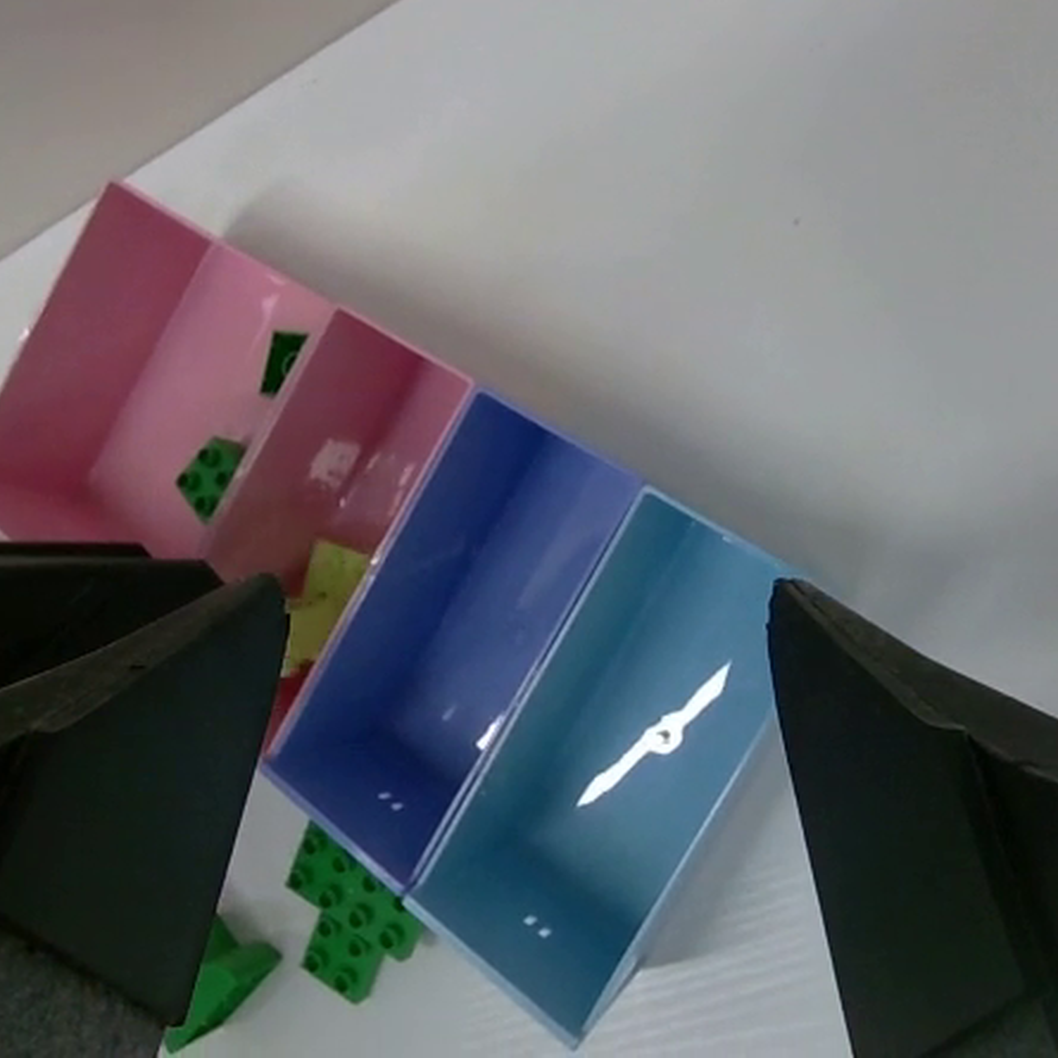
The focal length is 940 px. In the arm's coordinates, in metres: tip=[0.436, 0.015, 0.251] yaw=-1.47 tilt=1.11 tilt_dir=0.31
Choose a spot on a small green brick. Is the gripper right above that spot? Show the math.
Small green brick: at (343, 961)
Going straight down, the gripper lands at: (779, 642)
Error right in the picture ~ -0.186 m
Error up in the picture ~ -0.133 m
Picture right, in the arm's axes = (cos(yaw), sin(yaw)) = (cos(-1.47), sin(-1.47)) = (0.101, -0.995)
Picture up, in the arm's axes = (-sin(yaw), cos(yaw)) = (0.995, 0.101)
Move = error right * picture right + error up * picture up = -0.186 * (0.101, -0.995) + (-0.133) * (0.995, 0.101) = (-0.151, 0.172) m
Target = tip + move = (0.436, 0.015) + (-0.151, 0.172) = (0.285, 0.187) m
Distance to move = sqrt((-0.151)**2 + 0.172**2) = 0.229 m
Lined up (within 0.02 m)? 0.229 >= 0.02, so no
